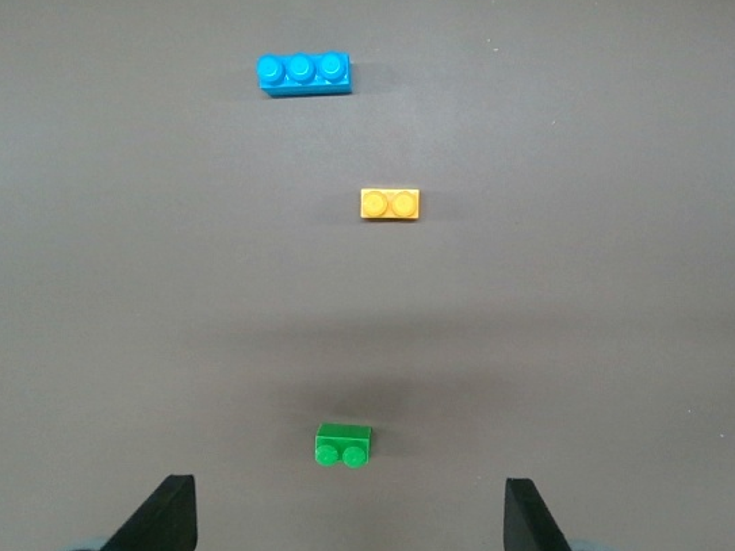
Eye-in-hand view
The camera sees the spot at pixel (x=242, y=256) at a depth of 619 millimetres.
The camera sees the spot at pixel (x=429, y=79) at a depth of 580 millimetres.
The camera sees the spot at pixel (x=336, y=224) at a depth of 608 millimetres.
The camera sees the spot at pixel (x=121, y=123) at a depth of 606 millimetres.
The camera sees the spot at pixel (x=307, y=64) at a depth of 540 millimetres.
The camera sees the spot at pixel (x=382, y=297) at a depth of 617 millimetres.
